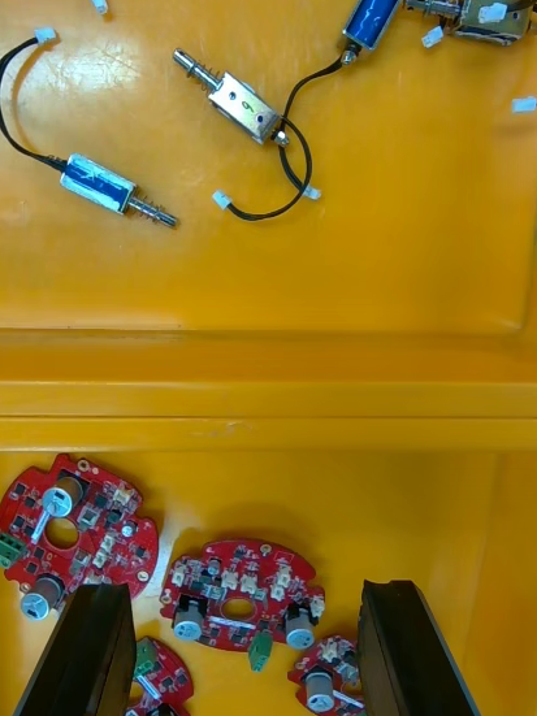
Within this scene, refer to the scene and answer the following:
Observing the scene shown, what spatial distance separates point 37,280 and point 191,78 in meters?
0.12

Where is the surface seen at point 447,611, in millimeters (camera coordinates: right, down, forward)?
(112, 158, 320)

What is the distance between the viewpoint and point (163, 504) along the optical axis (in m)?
0.28

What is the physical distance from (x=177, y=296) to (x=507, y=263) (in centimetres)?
16.7

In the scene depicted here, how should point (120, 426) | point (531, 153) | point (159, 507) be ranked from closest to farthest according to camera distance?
point (120, 426), point (531, 153), point (159, 507)

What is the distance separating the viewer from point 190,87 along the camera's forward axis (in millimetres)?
226

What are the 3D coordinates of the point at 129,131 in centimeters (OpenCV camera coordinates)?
(-6.3, -10.3, 22.9)

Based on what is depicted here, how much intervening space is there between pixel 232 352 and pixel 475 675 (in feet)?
0.85

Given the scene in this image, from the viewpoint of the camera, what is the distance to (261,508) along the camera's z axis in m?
0.29

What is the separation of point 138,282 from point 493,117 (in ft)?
0.61

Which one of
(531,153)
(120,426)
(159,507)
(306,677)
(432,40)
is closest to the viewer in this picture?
(120,426)

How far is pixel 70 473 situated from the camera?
10.43 inches

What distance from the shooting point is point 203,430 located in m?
0.20

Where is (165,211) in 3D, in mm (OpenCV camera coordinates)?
(-49, -69, 240)

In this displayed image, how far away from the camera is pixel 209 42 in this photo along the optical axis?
22.1cm

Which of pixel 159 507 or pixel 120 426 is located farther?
pixel 159 507

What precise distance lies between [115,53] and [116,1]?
20mm

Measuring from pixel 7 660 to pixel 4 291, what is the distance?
22.8 centimetres

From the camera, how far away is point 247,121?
219 mm

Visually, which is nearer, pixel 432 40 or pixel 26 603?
pixel 432 40

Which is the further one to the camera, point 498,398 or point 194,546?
point 194,546

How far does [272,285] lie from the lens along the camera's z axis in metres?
0.25

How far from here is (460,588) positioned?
31.6 cm
